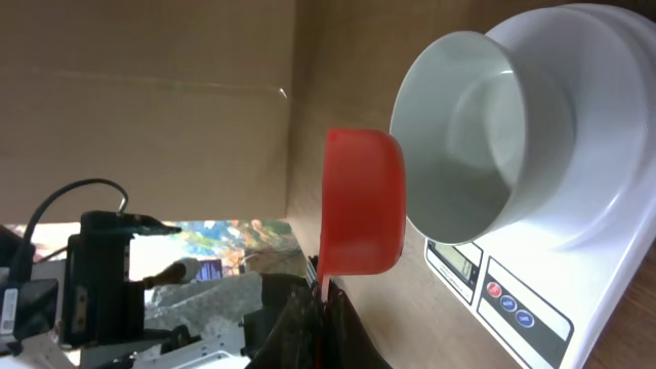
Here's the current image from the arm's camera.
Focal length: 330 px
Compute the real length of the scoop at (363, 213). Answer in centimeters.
5.0 centimeters.
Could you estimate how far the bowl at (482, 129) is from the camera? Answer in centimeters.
22.0 centimeters.
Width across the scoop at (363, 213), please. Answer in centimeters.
2.7 centimeters.
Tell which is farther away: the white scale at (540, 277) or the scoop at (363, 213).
The white scale.
